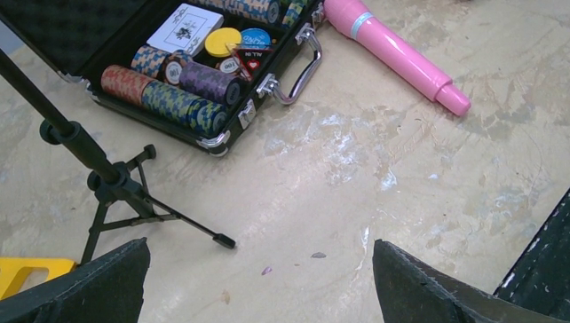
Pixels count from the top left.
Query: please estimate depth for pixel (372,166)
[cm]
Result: 42.0 cm.
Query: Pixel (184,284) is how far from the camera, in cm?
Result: 37.0 cm.
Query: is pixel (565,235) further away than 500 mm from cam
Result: No.
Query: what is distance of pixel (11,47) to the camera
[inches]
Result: 23.2 in.
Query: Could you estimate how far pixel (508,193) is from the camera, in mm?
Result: 388 mm.
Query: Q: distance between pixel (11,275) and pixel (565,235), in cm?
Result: 54.7 cm.
